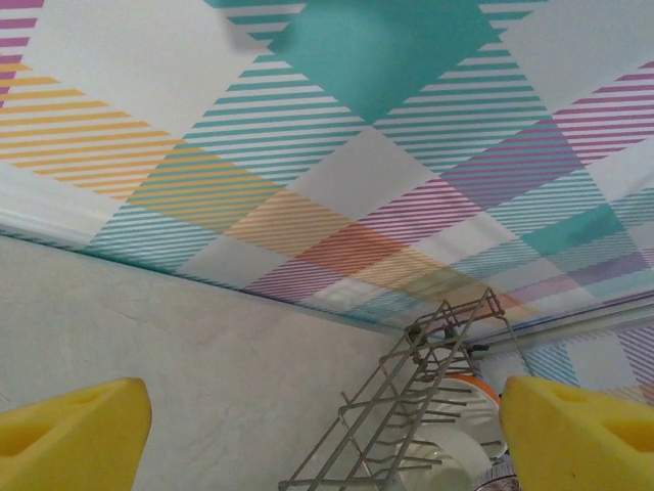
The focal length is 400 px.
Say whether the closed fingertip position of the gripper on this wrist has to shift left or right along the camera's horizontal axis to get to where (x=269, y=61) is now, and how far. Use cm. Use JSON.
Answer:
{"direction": "left", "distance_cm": 2.9}

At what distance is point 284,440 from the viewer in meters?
0.42

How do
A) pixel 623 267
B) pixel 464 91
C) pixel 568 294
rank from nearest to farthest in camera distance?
pixel 464 91 → pixel 623 267 → pixel 568 294

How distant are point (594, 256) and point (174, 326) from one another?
1.665 feet

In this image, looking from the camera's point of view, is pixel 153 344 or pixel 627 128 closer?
pixel 627 128

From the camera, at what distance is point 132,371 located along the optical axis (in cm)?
34.0

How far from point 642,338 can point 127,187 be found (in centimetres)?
82.8

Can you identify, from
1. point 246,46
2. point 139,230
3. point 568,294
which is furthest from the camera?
point 568,294

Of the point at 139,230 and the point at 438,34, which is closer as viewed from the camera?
the point at 438,34

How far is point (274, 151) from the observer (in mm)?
279

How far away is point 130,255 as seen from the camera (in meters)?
0.38

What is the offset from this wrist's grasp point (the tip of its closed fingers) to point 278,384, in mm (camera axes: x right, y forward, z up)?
(-48, 353, -117)

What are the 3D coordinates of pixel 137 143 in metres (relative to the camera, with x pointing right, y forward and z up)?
(-0.118, 0.257, 0.066)

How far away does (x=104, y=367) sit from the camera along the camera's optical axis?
1.068 feet

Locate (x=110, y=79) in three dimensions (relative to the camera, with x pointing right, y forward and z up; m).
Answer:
(-0.113, 0.213, 0.090)

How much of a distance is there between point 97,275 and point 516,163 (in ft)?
1.20

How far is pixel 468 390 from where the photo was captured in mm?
515

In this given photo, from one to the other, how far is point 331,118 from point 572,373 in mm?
750

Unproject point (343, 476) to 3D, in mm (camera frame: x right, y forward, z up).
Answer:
(26, 462, -266)

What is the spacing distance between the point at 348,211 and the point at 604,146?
0.21m

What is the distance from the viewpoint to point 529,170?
32.7 cm

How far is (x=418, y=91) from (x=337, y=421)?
391 mm

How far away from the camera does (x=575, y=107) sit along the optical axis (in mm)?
268

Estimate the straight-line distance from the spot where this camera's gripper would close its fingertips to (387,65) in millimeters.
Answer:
193

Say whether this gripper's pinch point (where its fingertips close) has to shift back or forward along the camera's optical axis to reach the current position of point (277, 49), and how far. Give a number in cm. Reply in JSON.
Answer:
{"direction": "forward", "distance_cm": 11.6}

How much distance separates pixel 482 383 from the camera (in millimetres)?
524

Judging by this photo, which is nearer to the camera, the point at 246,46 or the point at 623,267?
the point at 246,46
